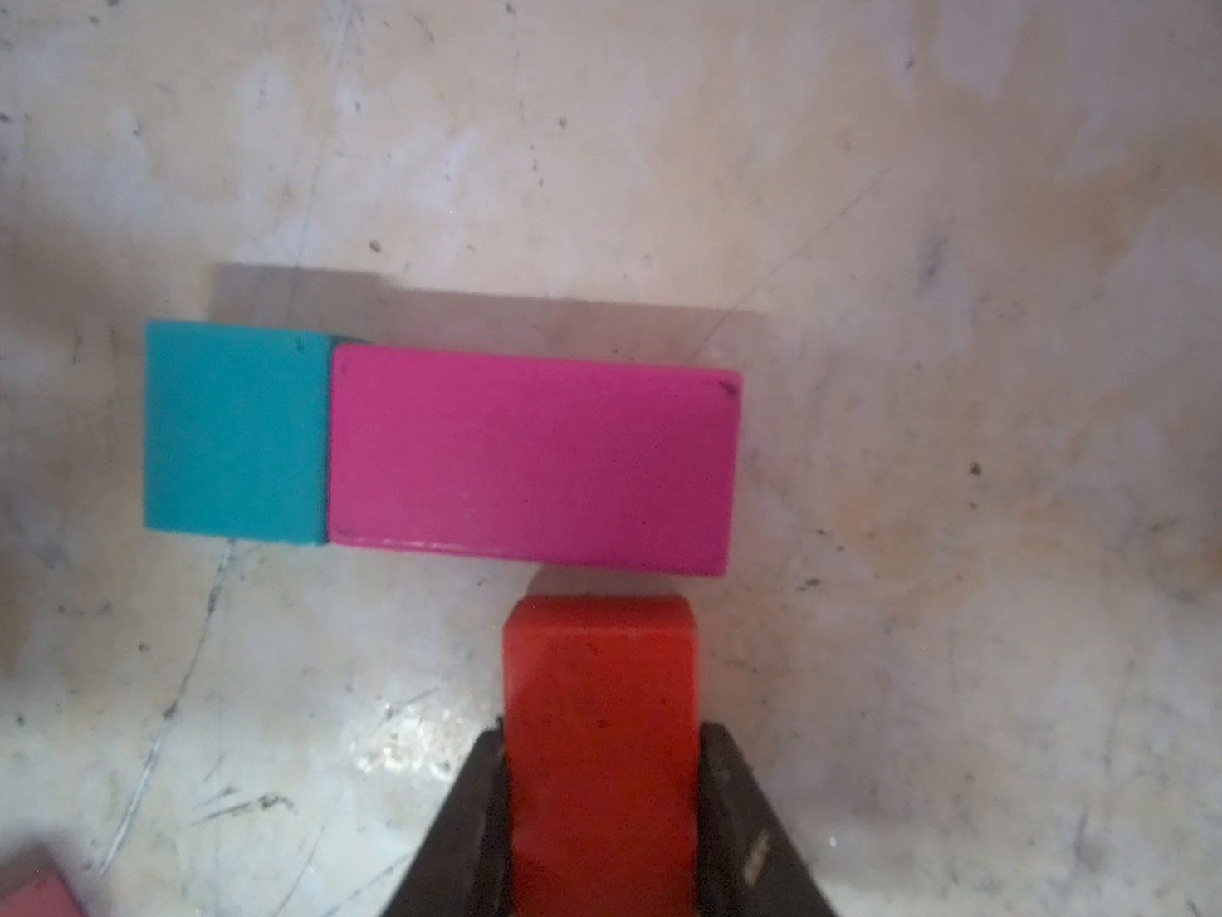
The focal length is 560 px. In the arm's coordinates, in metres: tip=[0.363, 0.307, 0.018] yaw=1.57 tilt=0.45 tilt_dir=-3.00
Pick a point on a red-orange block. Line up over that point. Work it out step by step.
Red-orange block: pixel (600, 657)
Where the gripper would land: (597, 778)
Offset right in the image ~ 0.001 m
Offset up in the image ~ 0.024 m
Image right, in the arm's axes = (cos(yaw), sin(yaw)) = (cos(1.57), sin(1.57)) = (0.001, 1.000)
Image up, in the arm's axes = (-sin(yaw), cos(yaw)) = (-1.000, 0.001)
Move = offset right * image right + offset up * image up = 0.001 * (0.001, 1.000) + 0.024 * (-1.000, 0.001) = (-0.024, 0.001) m
Goal = tip + move = (0.363, 0.307) + (-0.024, 0.001) = (0.339, 0.308) m
Length of the move = sqrt((-0.024)**2 + 0.001**2) = 0.024 m
Lined up before moving (within 0.02 m)? 0.024 >= 0.02, so no
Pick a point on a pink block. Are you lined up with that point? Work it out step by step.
Pink block: pixel (539, 459)
Where the gripper would land: (597, 778)
Offset right in the image ~ -0.008 m
Offset up in the image ~ 0.051 m
Image right, in the arm's axes = (cos(yaw), sin(yaw)) = (cos(1.57), sin(1.57)) = (0.001, 1.000)
Image up, in the arm's axes = (-sin(yaw), cos(yaw)) = (-1.000, 0.001)
Move = offset right * image right + offset up * image up = -0.008 * (0.001, 1.000) + 0.051 * (-1.000, 0.001) = (-0.051, -0.008) m
Goal = tip + move = (0.363, 0.307) + (-0.051, -0.008) = (0.312, 0.299) m
Length of the move = sqrt((-0.051)**2 + (-0.008)**2) = 0.052 m
Lined up (within 0.02 m)? 0.052 >= 0.02, so no
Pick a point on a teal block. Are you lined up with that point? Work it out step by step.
Teal block: pixel (235, 384)
Where the gripper would land: (597, 778)
Offset right in the image ~ -0.054 m
Offset up in the image ~ 0.061 m
Image right, in the arm's axes = (cos(yaw), sin(yaw)) = (cos(1.57), sin(1.57)) = (0.001, 1.000)
Image up, in the arm's axes = (-sin(yaw), cos(yaw)) = (-1.000, 0.001)
Move = offset right * image right + offset up * image up = -0.054 * (0.001, 1.000) + 0.061 * (-1.000, 0.001) = (-0.061, -0.054) m
Goal = tip + move = (0.363, 0.307) + (-0.061, -0.054) = (0.302, 0.253) m
Length of the move = sqrt((-0.061)**2 + (-0.054)**2) = 0.081 m
Lined up (within 0.02 m)? 0.081 >= 0.02, so no
